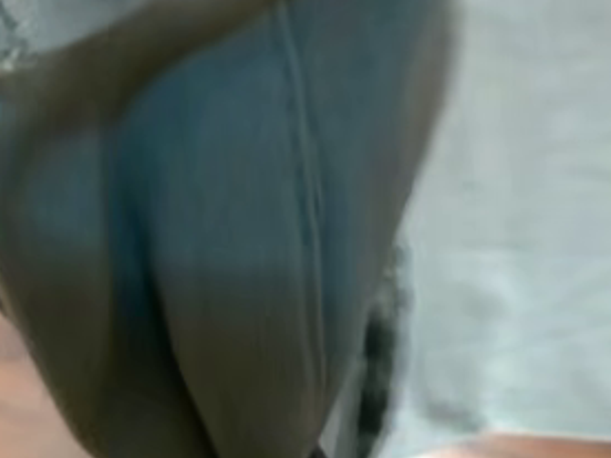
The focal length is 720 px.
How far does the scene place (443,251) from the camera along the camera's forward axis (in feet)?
1.16

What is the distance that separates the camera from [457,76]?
333 millimetres

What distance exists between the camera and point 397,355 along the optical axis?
366mm

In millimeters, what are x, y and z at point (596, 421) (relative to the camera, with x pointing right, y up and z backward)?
(147, -98, -376)

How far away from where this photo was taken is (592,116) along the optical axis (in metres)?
0.34

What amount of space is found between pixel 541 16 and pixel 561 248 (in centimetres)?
10.9

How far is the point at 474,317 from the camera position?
0.36m

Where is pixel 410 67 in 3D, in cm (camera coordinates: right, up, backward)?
(4.7, 7.3, -32.8)

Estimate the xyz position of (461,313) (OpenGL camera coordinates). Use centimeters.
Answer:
(7.6, -4.1, -36.1)

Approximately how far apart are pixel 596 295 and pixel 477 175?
0.279 ft

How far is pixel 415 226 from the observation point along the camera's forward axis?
0.35m

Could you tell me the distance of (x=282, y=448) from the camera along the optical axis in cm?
8.7

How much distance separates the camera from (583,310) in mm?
362

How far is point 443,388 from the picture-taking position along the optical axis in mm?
371
